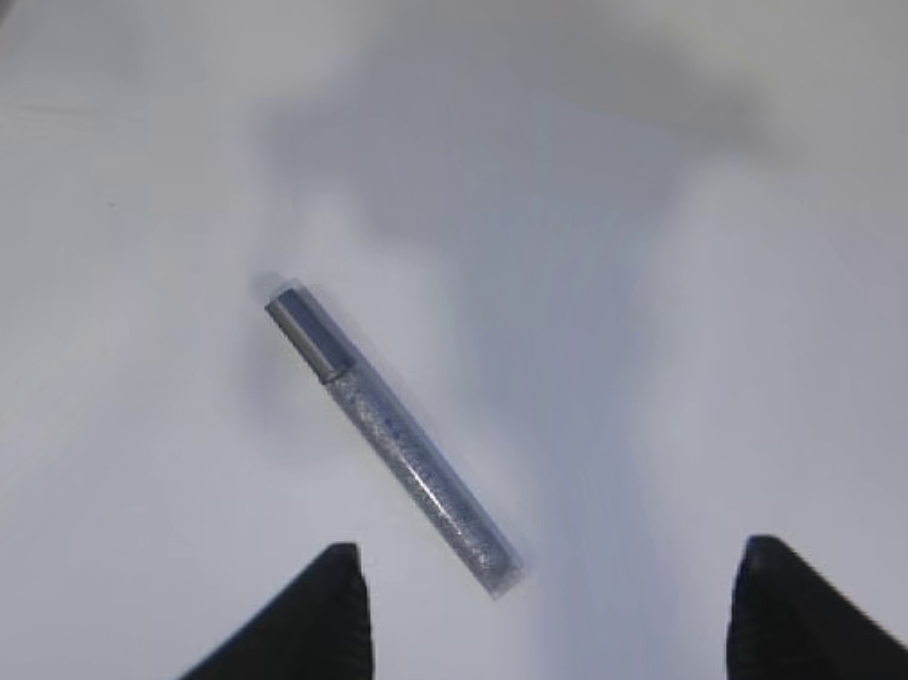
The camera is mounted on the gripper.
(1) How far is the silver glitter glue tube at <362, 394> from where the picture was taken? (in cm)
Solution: About 29.9 cm.
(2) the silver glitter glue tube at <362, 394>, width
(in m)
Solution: About 0.017 m.
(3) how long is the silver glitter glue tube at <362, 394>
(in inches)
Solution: About 5.1 in.
